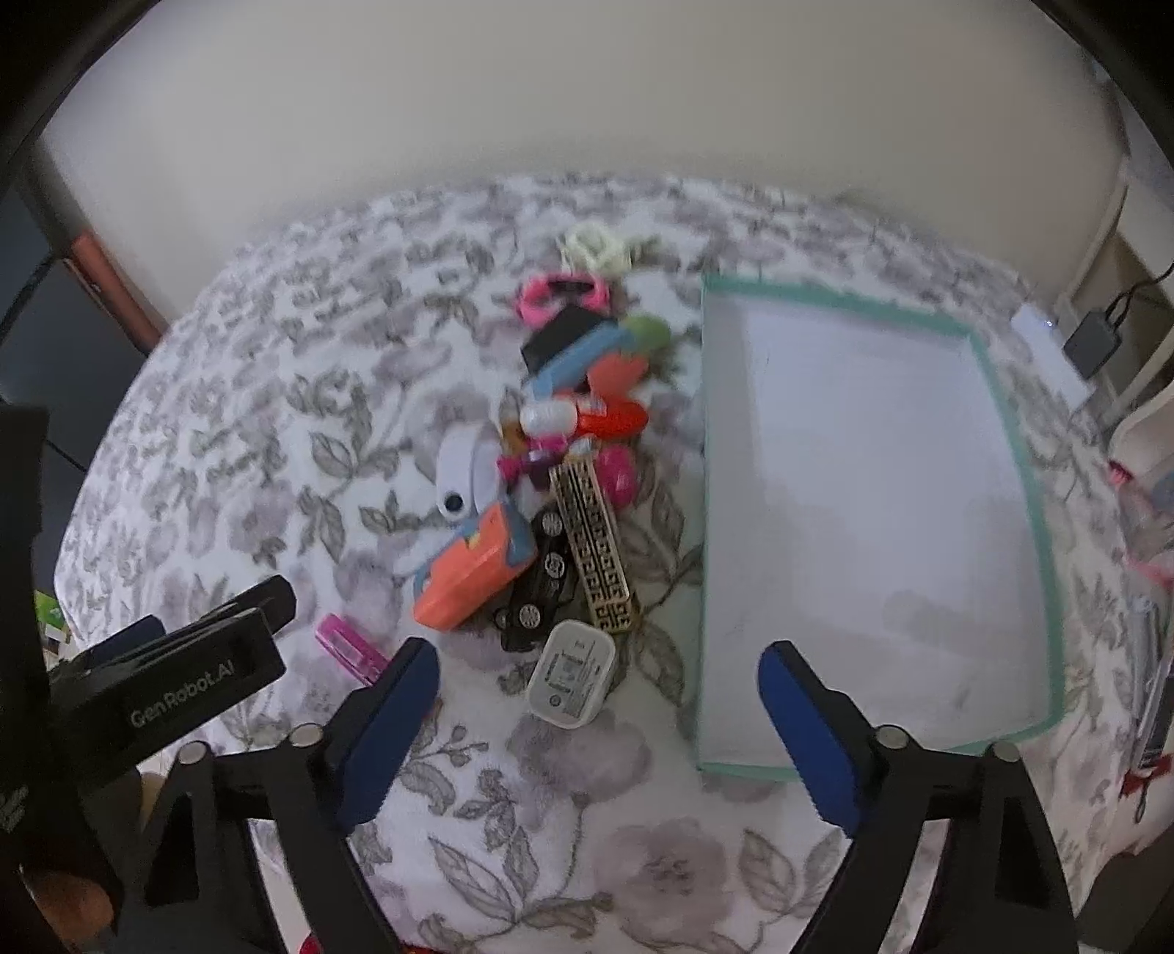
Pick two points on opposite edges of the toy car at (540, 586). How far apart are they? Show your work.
Actual size ≈ 6.1 cm
Edge pixels: (515, 651), (565, 526)
Apparent size = sqrt((565 - 515)^2 + (651 - 526)^2) = 135 px
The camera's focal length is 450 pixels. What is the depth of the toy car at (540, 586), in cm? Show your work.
Depth = focal length * actual size / apparent size = 450 * 6.1 / 135 = 20.3 cm
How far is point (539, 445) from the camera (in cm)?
23.6
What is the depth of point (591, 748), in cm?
19.3
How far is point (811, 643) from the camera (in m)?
0.199
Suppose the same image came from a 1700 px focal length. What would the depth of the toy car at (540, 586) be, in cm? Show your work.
Depth = focal length * actual size / apparent size = 1700 * 6.1 / 135 = 76.8 cm
